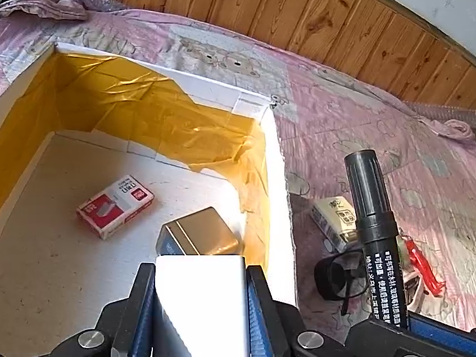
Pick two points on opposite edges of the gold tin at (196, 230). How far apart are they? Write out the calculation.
Physical size ~ 6.2 cm
Edges: (160, 232), (231, 230)
Size in the image = sqrt((231 - 160)**2 + (232 - 230)**2) = 71 px
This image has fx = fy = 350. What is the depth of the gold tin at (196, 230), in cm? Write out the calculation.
Depth = focal length * physical size / size in the image = 350 * 6.2 / 71 = 30.6 cm
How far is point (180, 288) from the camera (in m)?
0.103
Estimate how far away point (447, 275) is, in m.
0.410
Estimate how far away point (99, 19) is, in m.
0.603
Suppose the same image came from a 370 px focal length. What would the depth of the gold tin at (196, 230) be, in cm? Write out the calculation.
Depth = focal length * physical size / size in the image = 370 * 6.2 / 71 = 32.3 cm
